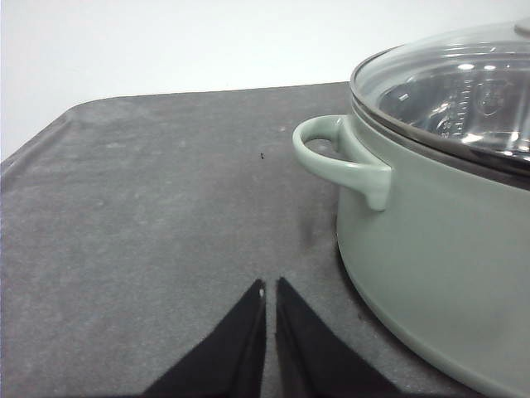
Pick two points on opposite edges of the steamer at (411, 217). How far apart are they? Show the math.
Real size ≈ 21.7 cm
Edge pixels: (411, 44), (411, 349)
Apparent size = 349 - 44 = 305 px
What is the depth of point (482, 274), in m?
0.158
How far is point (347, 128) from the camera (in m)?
0.221
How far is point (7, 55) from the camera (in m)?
0.681
